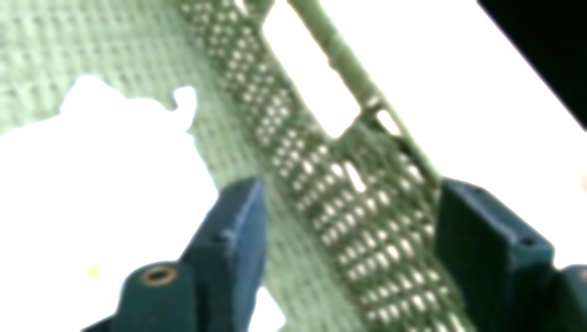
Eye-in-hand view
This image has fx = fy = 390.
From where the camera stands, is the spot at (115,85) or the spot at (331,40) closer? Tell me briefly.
The spot at (331,40) sits closer.
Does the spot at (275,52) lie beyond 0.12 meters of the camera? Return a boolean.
True
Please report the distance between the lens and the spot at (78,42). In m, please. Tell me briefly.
0.258 meters or so.
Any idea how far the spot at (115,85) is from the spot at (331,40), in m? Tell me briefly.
It comes to 0.146 meters.
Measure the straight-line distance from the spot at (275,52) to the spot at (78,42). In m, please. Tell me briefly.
I get 0.130 meters.
